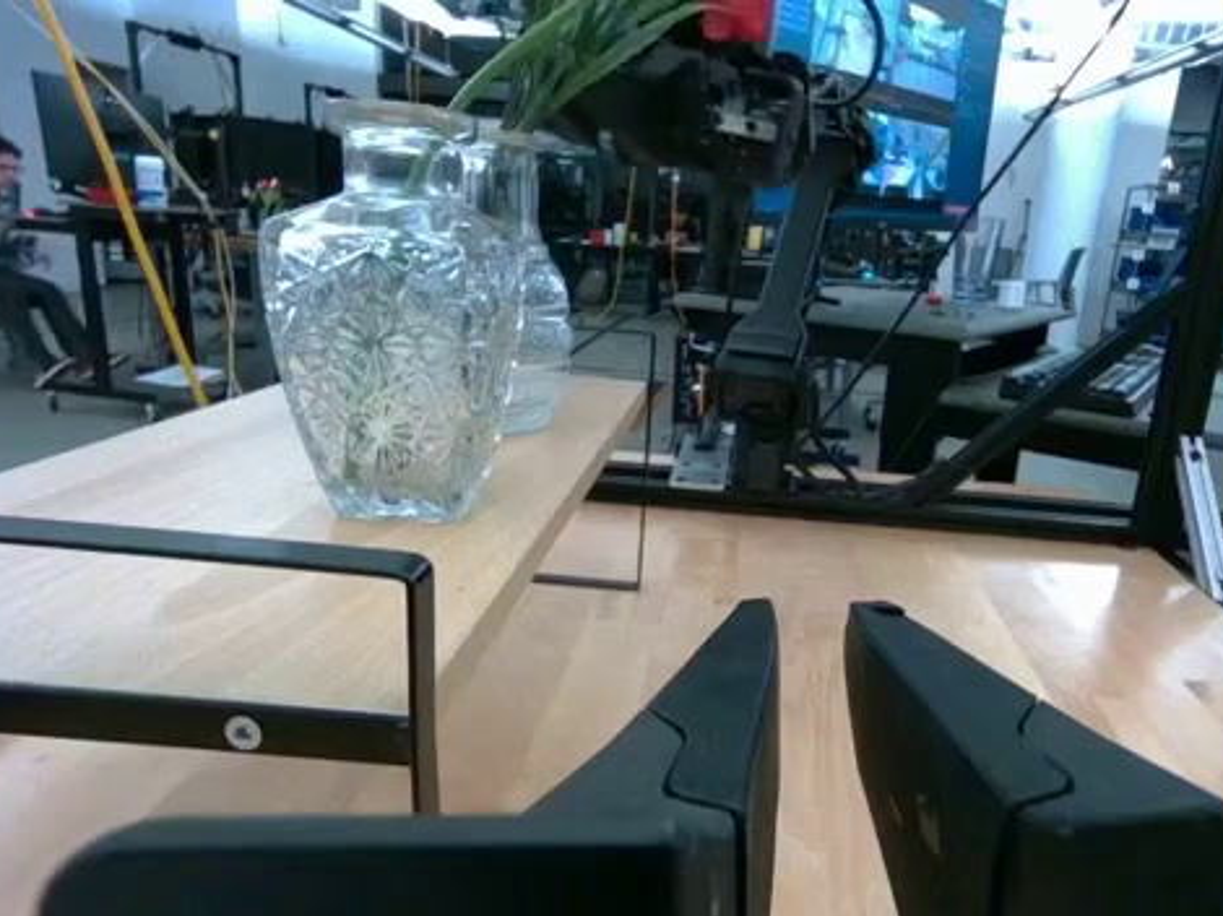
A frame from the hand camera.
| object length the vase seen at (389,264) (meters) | 0.129 |
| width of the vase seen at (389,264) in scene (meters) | 0.072 |
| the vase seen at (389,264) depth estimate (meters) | 0.244 |
